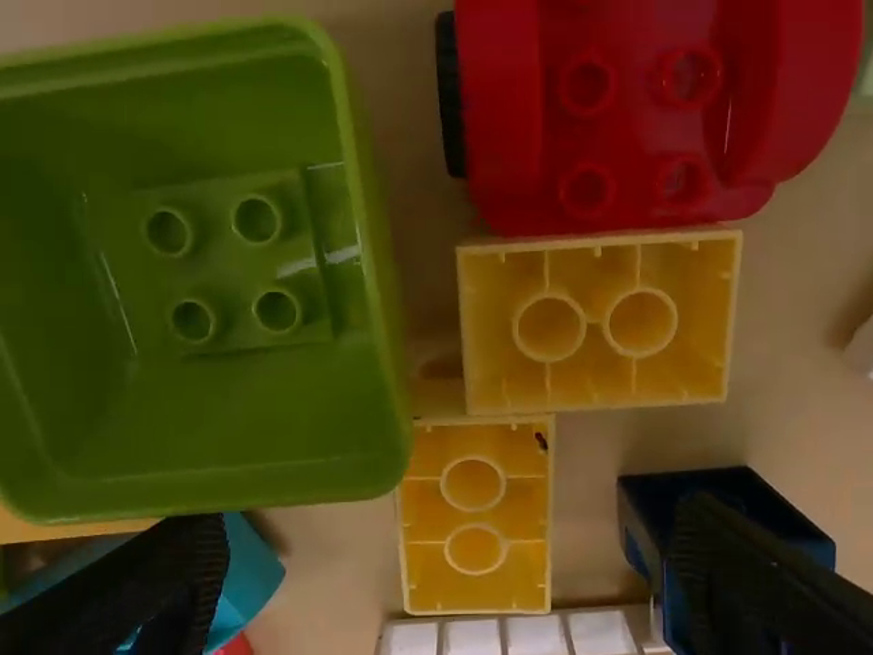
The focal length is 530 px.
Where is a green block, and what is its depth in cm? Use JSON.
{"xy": [82, 343], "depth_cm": 9.8}
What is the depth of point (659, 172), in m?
0.086
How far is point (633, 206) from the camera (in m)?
0.089
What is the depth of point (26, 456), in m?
0.084
